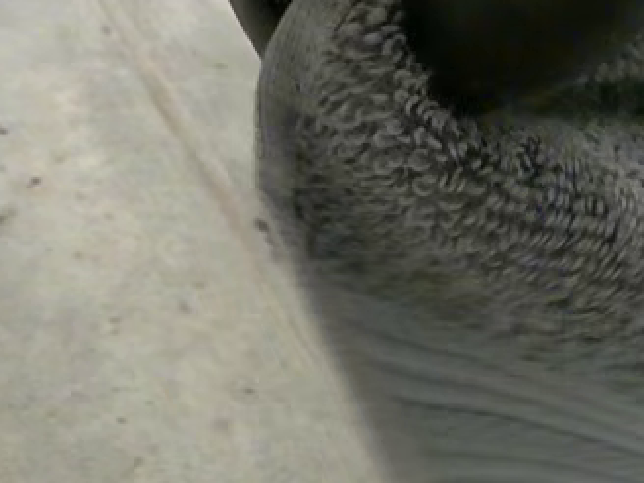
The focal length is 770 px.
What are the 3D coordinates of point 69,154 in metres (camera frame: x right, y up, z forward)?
(-0.219, 0.076, 0.664)

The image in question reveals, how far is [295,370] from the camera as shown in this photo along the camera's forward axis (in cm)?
60.9

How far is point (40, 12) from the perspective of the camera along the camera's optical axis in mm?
725

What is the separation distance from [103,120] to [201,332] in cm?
21.7

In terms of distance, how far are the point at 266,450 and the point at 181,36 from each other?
0.394 m

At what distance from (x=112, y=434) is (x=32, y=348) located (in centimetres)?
9.1

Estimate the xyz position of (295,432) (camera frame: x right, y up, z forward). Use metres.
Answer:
(-0.020, -0.141, 0.589)

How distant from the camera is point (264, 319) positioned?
62.3 centimetres

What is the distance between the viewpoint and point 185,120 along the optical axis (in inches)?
27.22

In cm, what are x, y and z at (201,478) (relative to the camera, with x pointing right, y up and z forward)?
(-8.6, -16.7, 56.6)

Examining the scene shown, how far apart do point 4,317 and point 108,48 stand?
272 mm

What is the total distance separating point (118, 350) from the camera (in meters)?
0.597

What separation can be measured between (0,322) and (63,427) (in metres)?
0.096

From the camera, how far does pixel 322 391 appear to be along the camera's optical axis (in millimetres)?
607

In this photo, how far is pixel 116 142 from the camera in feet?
2.211

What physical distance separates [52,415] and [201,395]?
0.351 feet

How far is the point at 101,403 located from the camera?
0.578 metres

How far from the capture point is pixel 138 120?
68.5 centimetres
